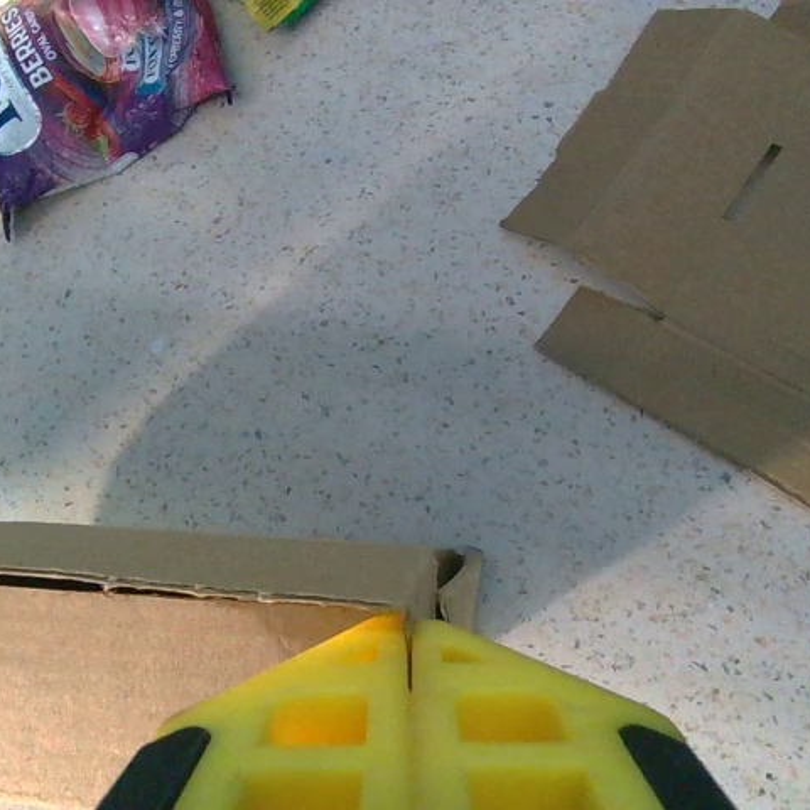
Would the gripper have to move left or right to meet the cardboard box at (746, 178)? right
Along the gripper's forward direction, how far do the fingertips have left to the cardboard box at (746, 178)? ~21.7 centimeters
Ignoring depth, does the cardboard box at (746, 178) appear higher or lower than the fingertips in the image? higher
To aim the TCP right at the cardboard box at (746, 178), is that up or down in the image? up
